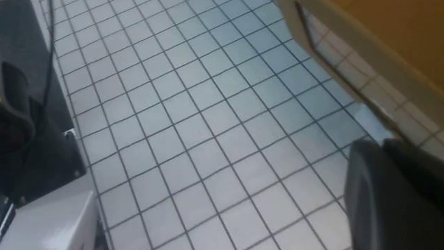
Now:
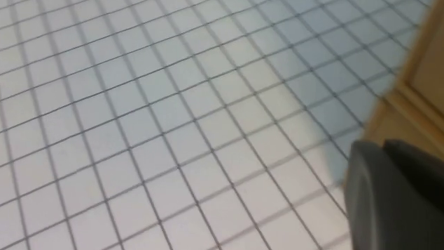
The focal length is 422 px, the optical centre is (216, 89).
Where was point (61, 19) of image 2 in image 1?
out of view
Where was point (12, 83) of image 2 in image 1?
[150, 9]
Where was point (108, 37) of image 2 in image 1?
out of view
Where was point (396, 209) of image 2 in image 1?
on the gripper
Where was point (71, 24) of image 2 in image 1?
out of view
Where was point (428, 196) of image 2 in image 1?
on the gripper
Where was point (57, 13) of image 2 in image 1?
out of view
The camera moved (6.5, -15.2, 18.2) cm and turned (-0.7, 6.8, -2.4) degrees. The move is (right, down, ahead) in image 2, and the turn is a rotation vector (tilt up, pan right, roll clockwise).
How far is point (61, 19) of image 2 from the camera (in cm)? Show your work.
In image 1: out of view, so can't triangulate
Depth ~ 64.1 cm
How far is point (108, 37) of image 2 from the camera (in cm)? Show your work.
In image 1: out of view, so can't triangulate
Depth ~ 60.4 cm
